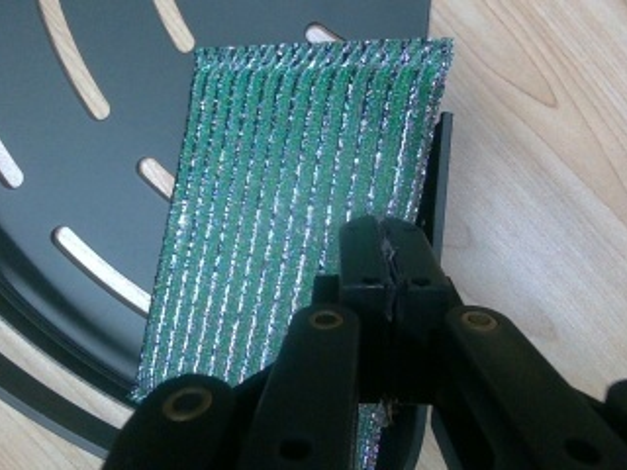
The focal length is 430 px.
Depth estimate for the green sponge at (x=298, y=196), please. No need to be exact. Write numbers in words.
Answer:
twelve centimetres
Please give distance of the spot at (x=196, y=234) from the green sponge at (x=298, y=196). No need to be exact. Write numbers in words.
Answer:
four centimetres
Is the gap between the camera and the spot at (x=602, y=243) smaller than 8 centimetres?
Answer:
no
Of the two, the spot at (x=142, y=155) and the spot at (x=243, y=126), which one is farther back?
Answer:
the spot at (x=142, y=155)
Next: the spot at (x=200, y=353) or the spot at (x=565, y=241), which is closer to the camera?
Answer:
the spot at (x=200, y=353)
For this image, determine the depth of the spot at (x=196, y=234). No need to be exact. Write numbers in words.
Answer:
fourteen centimetres
Checking: how far is the spot at (x=445, y=355) from my camera right now? No need to be exact. Write numbers in words.
Answer:
seven centimetres
Taking depth into account, what's the distance between the spot at (x=243, y=126) and the spot at (x=200, y=353)? No need to be exact. Write numbers in words.
Answer:
seven centimetres
